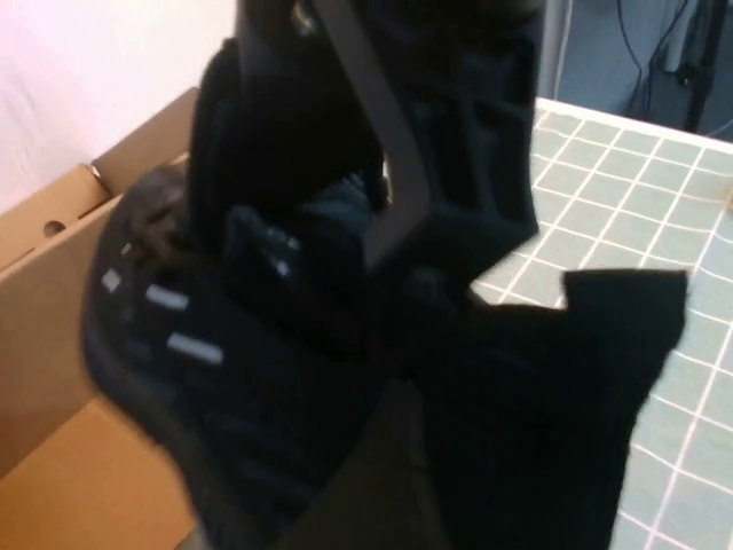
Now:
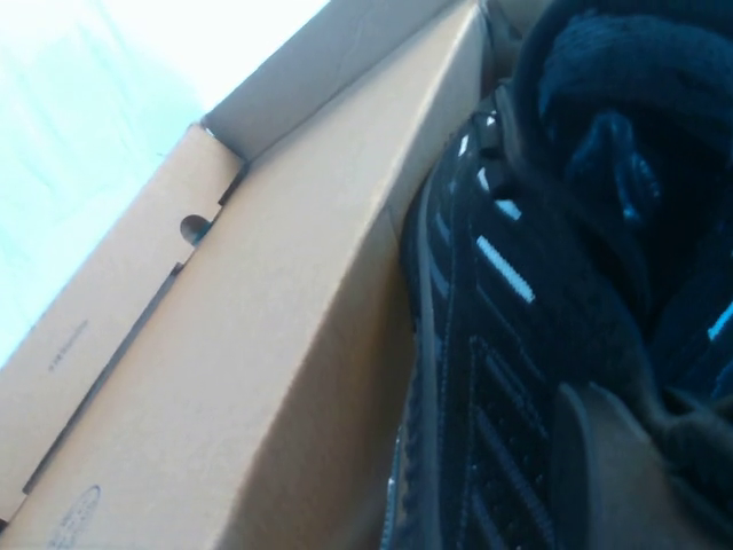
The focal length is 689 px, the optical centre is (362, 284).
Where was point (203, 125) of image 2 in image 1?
[90, 166]
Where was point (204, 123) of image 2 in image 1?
[92, 165]
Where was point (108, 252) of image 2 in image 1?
out of view
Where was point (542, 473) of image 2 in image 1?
on the gripper
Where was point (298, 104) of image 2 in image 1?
[140, 170]
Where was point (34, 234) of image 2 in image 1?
out of view
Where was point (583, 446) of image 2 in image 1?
on the gripper
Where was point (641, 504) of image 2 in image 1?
on the gripper
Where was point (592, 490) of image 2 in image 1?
on the gripper
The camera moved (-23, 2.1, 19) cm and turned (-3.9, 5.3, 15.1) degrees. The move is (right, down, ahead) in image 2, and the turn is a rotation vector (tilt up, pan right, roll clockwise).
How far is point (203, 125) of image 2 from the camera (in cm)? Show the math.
In image 1: (90, 166)
Lens distortion: small
With the camera's turn undone = (90, 166) rotated by (3.9, -5.3, -15.1) degrees = (-19, 200)
Disparity in x = -19 - 203 = -222 px
Pixels from centre = -19 - 362 = -381 px
Depth = (focal length * move right - pixels from centre * move ahead) / disparity = (689 * (-23) - (-381) * 19) / (-222) = (-15847 - (-7239)) / (-222) = -8608 / (-222) = 38.8 cm
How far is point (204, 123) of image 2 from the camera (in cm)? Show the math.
In image 1: (92, 165)
Lens distortion: small
With the camera's turn undone = (92, 165) rotated by (3.9, -5.3, -15.1) degrees = (-17, 198)
Disparity in x = -17 - 204 = -221 px
Pixels from centre = -17 - 362 = -379 px
Depth = (focal length * move right - pixels from centre * move ahead) / disparity = (689 * (-23) - (-379) * 19) / (-221) = (-15847 - (-7201)) / (-221) = -8646 / (-221) = 39.1 cm
